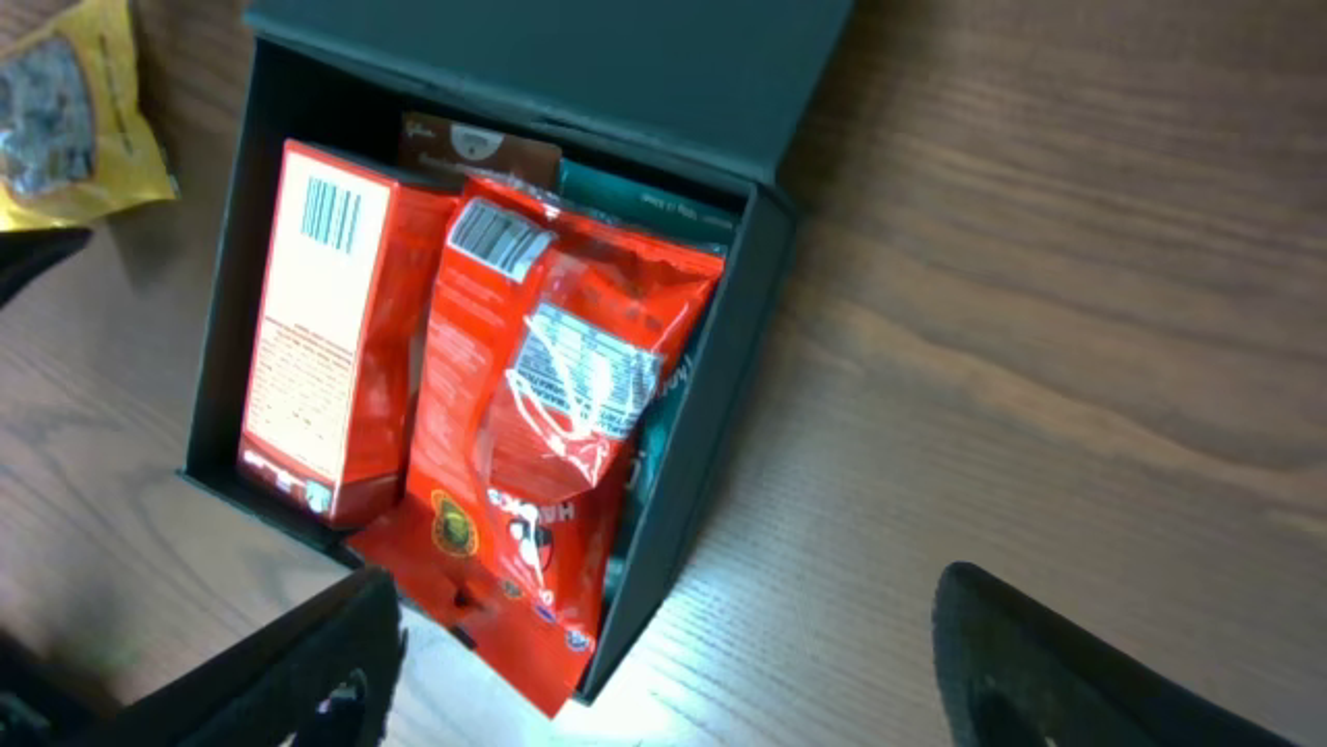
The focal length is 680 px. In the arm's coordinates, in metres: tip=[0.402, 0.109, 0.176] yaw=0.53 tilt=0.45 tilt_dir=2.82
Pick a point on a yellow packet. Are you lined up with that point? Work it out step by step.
Yellow packet: at (79, 154)
Spot straight below the gripper: (801, 415)
Offset right in the picture ≈ -0.374 m
Offset up in the picture ≈ 0.123 m
Picture right, in the arm's axes = (cos(yaw), sin(yaw)) = (cos(0.53), sin(0.53)) = (0.863, 0.506)
Picture up, in the arm's axes = (-sin(yaw), cos(yaw)) = (-0.506, 0.863)
Move = offset right × picture right + offset up × picture up = -0.374 × (0.863, 0.506) + 0.123 × (-0.506, 0.863) = (-0.385, -0.083) m
Goal = tip + move = (0.402, 0.109) + (-0.385, -0.083) = (0.017, 0.026) m
Length of the move = √((-0.385)² + (-0.083)²) = 0.394 m
Lined up (within 0.02 m)? 0.394 ≥ 0.02, so no
